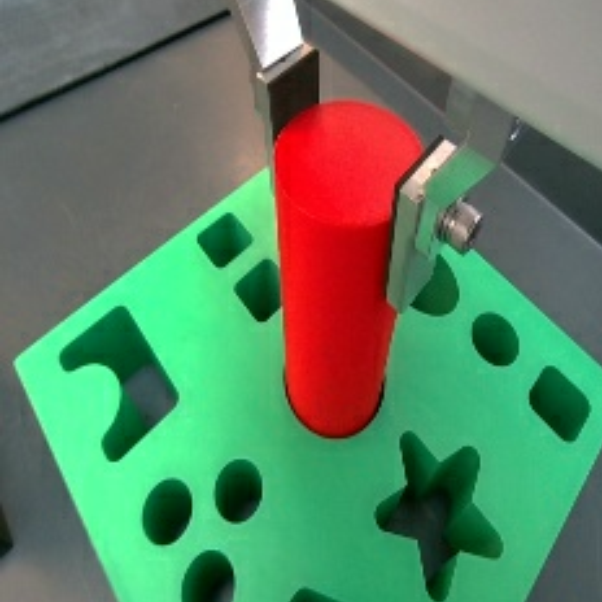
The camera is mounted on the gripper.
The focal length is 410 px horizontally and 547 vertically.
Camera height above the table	23 cm
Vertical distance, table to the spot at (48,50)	2 cm
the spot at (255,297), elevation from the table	3 cm
